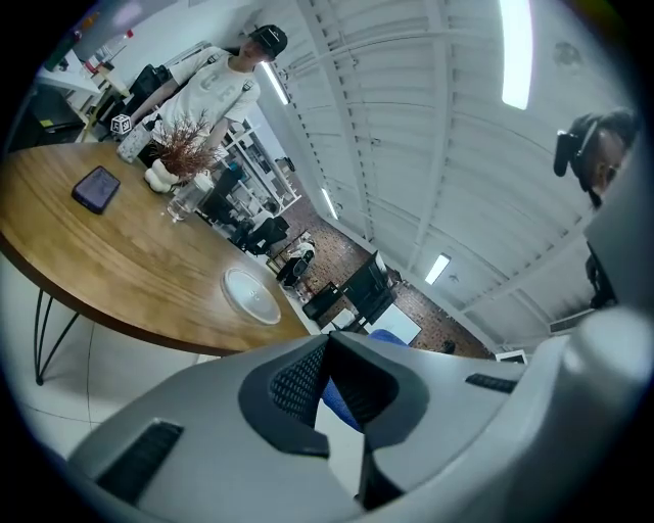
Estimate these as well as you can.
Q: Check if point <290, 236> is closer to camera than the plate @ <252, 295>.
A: no
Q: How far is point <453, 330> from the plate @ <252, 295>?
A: Just about 4.45m.
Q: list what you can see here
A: table, phone, plate, vase with dried stems, people, ceiling lights, monitor, gripper
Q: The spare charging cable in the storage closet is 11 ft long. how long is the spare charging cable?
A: 11 ft
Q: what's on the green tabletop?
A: the tabletop is brown wood, not green
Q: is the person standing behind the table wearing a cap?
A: Yes, they have a dark cap on.
